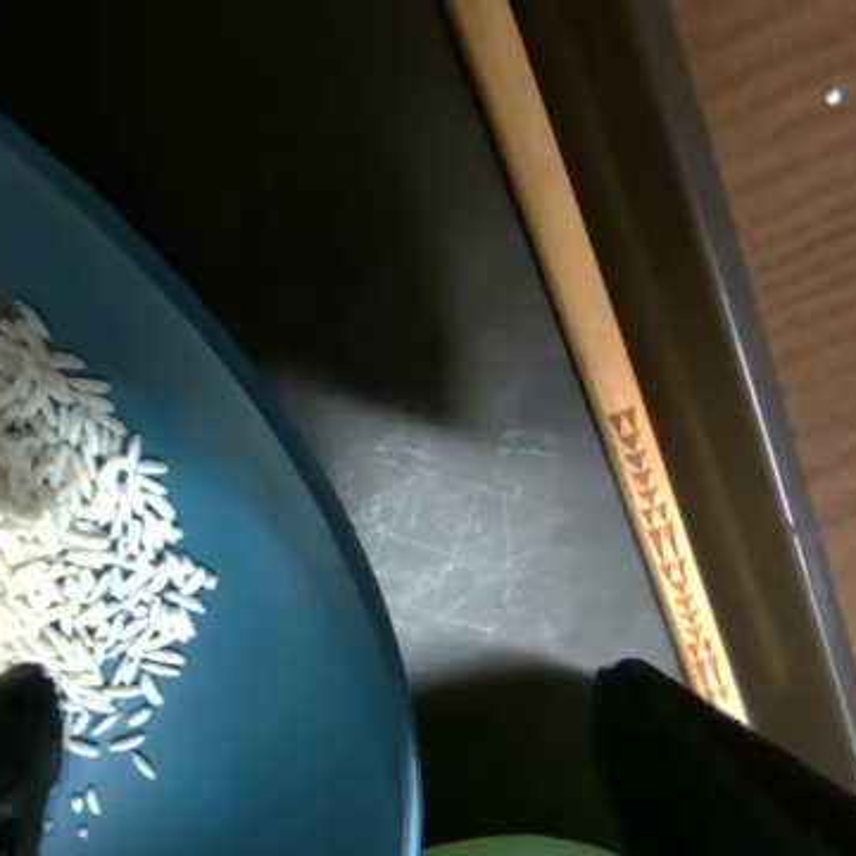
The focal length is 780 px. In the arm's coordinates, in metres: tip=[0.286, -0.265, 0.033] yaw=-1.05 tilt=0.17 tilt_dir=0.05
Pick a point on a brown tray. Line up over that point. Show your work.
Brown tray: at (507, 498)
Where the gripper would land: (305, 612)
Gap right in the image ≈ 0.035 m
Gap up in the image ≈ 0.010 m
Image right, in the arm's axes = (cos(yaw), sin(yaw)) = (cos(-1.05), sin(-1.05)) = (0.498, -0.867)
Image up, in the arm's axes = (-sin(yaw), cos(yaw)) = (0.867, 0.498)
Move = gap right · image right + gap up · image up = 0.035 · (0.498, -0.867) + 0.010 · (0.867, 0.498) = (0.026, -0.025) m
Target = tip + move = (0.286, -0.265) + (0.026, -0.025) = (0.312, -0.290) m
Distance to move = √(0.026² + (-0.025)²) = 0.036 m
Already lined up (within 0.02 m)? 0.036 ≥ 0.02, so no
